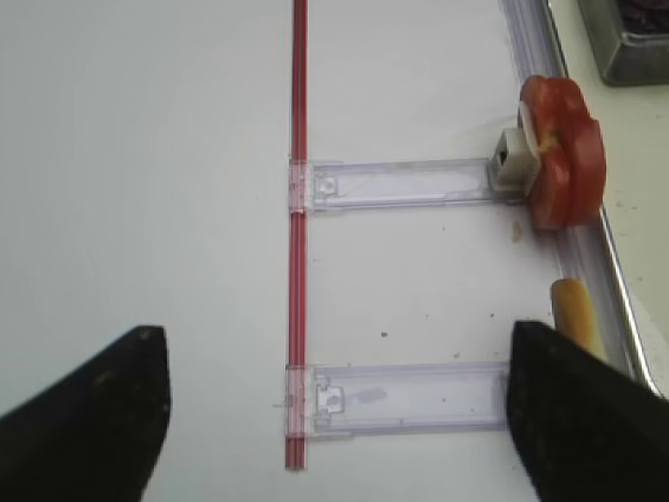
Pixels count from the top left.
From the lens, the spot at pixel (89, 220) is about 38.6 cm away.
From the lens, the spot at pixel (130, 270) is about 37.0 cm away.
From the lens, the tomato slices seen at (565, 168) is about 31.4 cm away.
